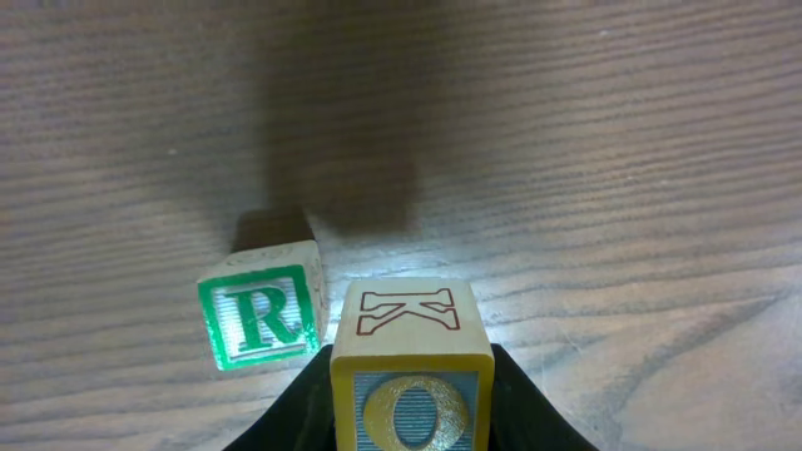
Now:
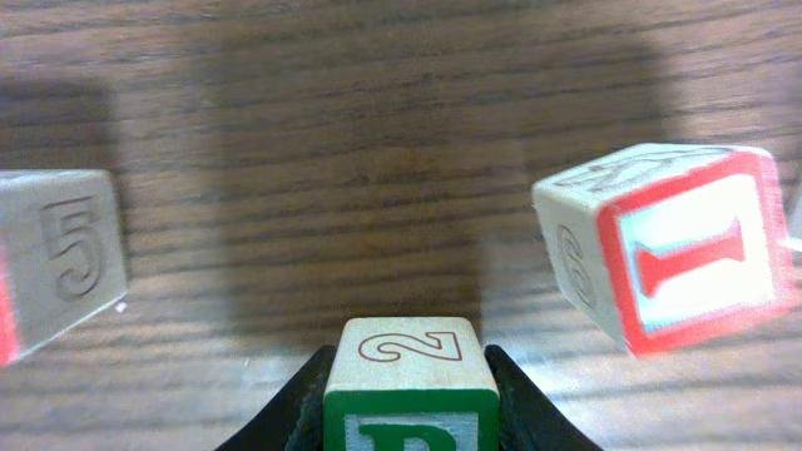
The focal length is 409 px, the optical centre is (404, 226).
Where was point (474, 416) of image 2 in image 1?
moved
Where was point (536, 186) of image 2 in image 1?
out of view
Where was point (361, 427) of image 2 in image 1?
moved
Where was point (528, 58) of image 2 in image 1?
out of view
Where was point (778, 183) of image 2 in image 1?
out of view
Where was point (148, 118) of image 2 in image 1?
out of view
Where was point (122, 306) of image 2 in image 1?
out of view
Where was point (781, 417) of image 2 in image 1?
out of view
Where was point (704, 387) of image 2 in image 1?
out of view
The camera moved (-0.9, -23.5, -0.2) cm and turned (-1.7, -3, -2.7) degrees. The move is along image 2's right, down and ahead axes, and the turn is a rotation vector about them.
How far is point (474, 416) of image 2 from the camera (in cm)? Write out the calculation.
Match in image 1: it moved, so can't triangulate
Estimated depth ≈ 6.8 cm
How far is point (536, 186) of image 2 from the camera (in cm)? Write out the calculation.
Match in image 1: out of view, so can't triangulate
Estimated depth ≈ 9.2 cm
